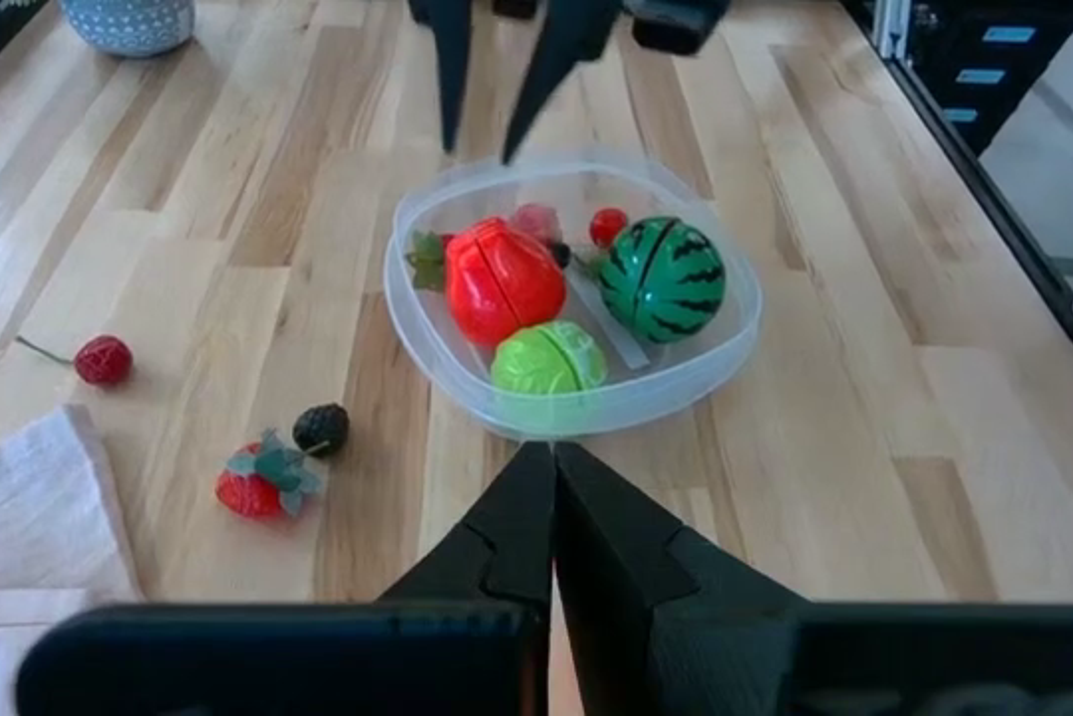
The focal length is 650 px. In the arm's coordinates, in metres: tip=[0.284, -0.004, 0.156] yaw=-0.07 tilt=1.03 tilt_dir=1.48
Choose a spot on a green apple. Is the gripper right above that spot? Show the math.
Green apple: pixel (549, 357)
Spot straight below the gripper: (519, 701)
Gap right in the image: about 0.013 m
Gap up in the image: about 0.127 m
Image right, in the arm's axes = (cos(yaw), sin(yaw)) = (cos(-0.07), sin(-0.07)) = (0.998, -0.070)
Image up, in the arm's axes = (-sin(yaw), cos(yaw)) = (0.070, 0.998)
Move = gap right * image right + gap up * image up = 0.013 * (0.998, -0.070) + 0.127 * (0.070, 0.998) = (0.022, 0.126) m
Goal = tip + move = (0.284, -0.004) + (0.022, 0.126) = (0.306, 0.122) m
Length of the move = sqrt(0.022^2 + 0.126^2) = 0.128 m
Lined up (within 0.02 m)? 0.128 >= 0.02, so no
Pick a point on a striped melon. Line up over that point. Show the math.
Striped melon: pixel (666, 277)
Spot straight below the gripper: (519, 701)
Gap right in the image: about 0.068 m
Gap up in the image: about 0.164 m
Image right, in the arm's axes = (cos(yaw), sin(yaw)) = (cos(-0.07), sin(-0.07)) = (0.998, -0.070)
Image up, in the arm's axes = (-sin(yaw), cos(yaw)) = (0.070, 0.998)
Move = gap right * image right + gap up * image up = 0.068 * (0.998, -0.070) + 0.164 * (0.070, 0.998) = (0.079, 0.159) m
Goal = tip + move = (0.284, -0.004) + (0.079, 0.159) = (0.363, 0.155) m
Length of the move = sqrt(0.079^2 + 0.159^2) = 0.178 m
Lined up to begin with (within 0.02 m)? 0.178 >= 0.02, so no
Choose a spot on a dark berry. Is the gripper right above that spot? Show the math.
Dark berry: pixel (320, 426)
Spot straight below the gripper: (519, 701)
Gap right in the image: about -0.089 m
Gap up in the image: about 0.107 m
Image right, in the arm's axes = (cos(yaw), sin(yaw)) = (cos(-0.07), sin(-0.07)) = (0.998, -0.070)
Image up, in the arm's axes = (-sin(yaw), cos(yaw)) = (0.070, 0.998)
Move = gap right * image right + gap up * image up = -0.089 * (0.998, -0.070) + 0.107 * (0.070, 0.998) = (-0.081, 0.113) m
Goal = tip + move = (0.284, -0.004) + (-0.081, 0.113) = (0.203, 0.109) m
Length of the move = sqrt((-0.081)^2 + 0.113^2) = 0.139 m
Lined up (within 0.02 m)? 0.139 >= 0.02, so no
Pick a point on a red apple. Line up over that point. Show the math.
Red apple: pixel (503, 283)
Spot straight below the gripper: (519, 701)
Gap right in the image: about -0.008 m
Gap up in the image: about 0.168 m
Image right, in the arm's axes = (cos(yaw), sin(yaw)) = (cos(-0.07), sin(-0.07)) = (0.998, -0.070)
Image up, in the arm's axes = (-sin(yaw), cos(yaw)) = (0.070, 0.998)
Move = gap right * image right + gap up * image up = -0.008 * (0.998, -0.070) + 0.168 * (0.070, 0.998) = (0.004, 0.168) m
Goal = tip + move = (0.284, -0.004) + (0.004, 0.168) = (0.288, 0.164) m
Length of the move = sqrt(0.004^2 + 0.168^2) = 0.168 m
Lined up to begin with (within 0.02 m)? 0.168 >= 0.02, so no
